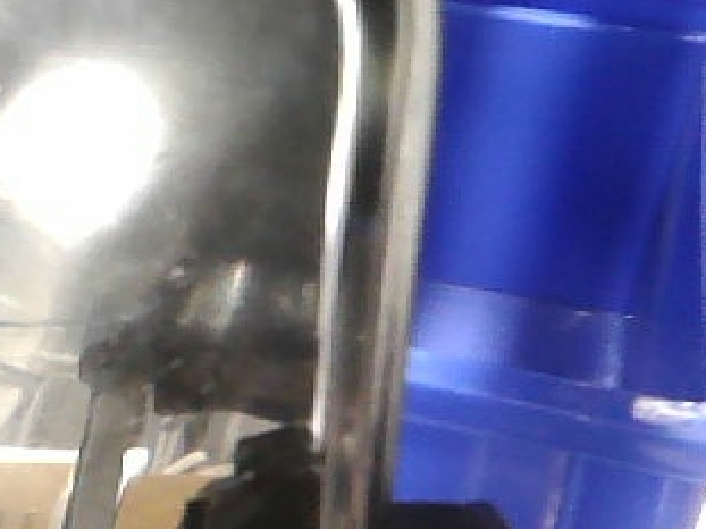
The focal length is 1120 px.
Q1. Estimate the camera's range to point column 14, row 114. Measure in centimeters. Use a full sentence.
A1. The estimated depth of point column 14, row 114 from the camera is 16.0 centimetres.

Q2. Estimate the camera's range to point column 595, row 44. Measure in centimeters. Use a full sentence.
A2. The depth at point column 595, row 44 is 60.5 centimetres.

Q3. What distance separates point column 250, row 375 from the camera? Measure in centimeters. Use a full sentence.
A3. The camera sees point column 250, row 375 at a depth of 14.7 centimetres.

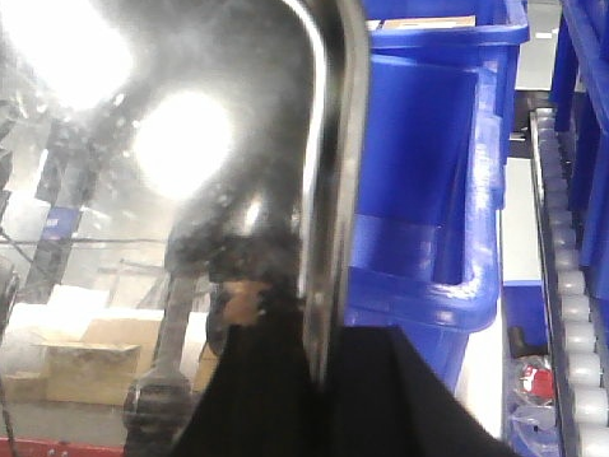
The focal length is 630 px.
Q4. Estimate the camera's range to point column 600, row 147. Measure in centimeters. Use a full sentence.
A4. The estimated depth of point column 600, row 147 from the camera is 49.8 centimetres.

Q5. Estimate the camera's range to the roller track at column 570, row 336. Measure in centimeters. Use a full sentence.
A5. The depth at the roller track at column 570, row 336 is 51.4 centimetres.

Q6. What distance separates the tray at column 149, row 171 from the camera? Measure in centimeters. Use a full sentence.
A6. The camera sees the tray at column 149, row 171 at a depth of 15.5 centimetres.

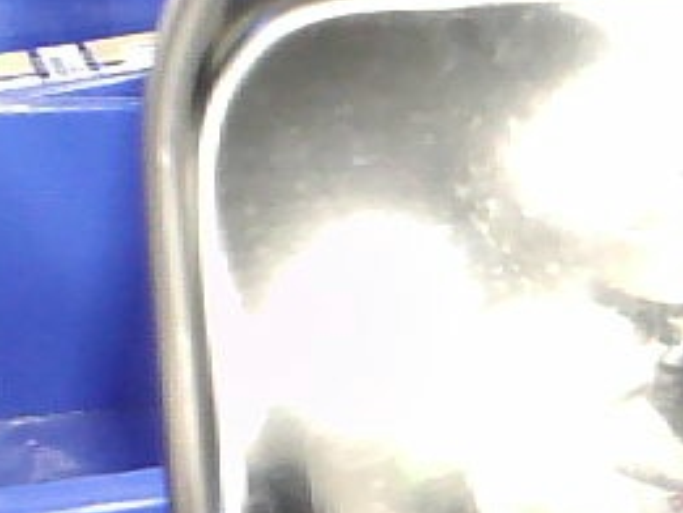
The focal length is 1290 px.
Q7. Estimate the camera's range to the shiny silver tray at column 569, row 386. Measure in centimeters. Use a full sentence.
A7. The estimated depth of the shiny silver tray at column 569, row 386 from the camera is 17.2 centimetres.

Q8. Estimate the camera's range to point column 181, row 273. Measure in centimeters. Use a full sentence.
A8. The depth at point column 181, row 273 is 14.2 centimetres.

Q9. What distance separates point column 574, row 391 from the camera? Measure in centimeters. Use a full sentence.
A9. The camera sees point column 574, row 391 at a depth of 17.3 centimetres.

